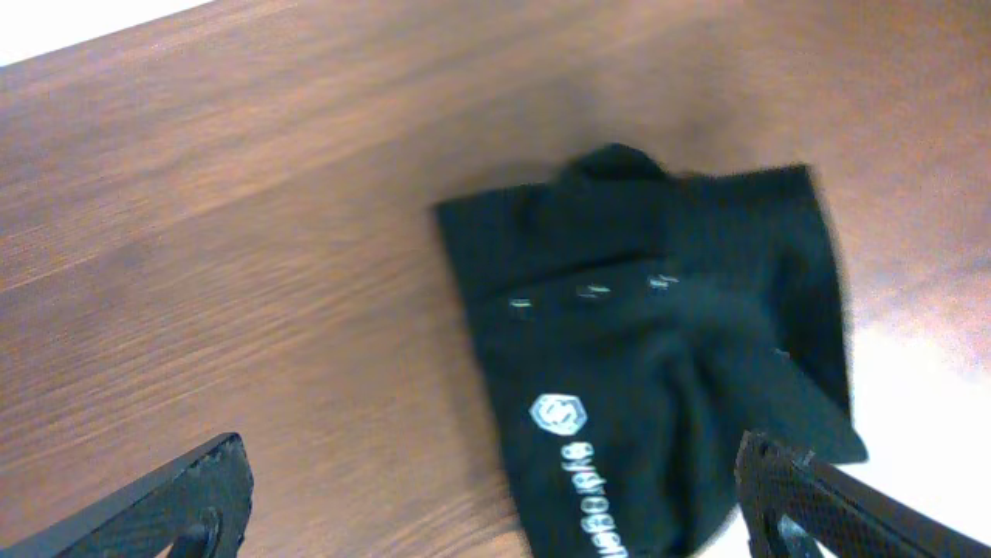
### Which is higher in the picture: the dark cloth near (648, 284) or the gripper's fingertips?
the dark cloth near (648, 284)

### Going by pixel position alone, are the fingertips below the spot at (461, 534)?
no

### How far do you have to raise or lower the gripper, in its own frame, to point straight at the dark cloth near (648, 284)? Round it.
down by 5 cm

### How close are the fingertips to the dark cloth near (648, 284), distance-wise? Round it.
approximately 21 cm

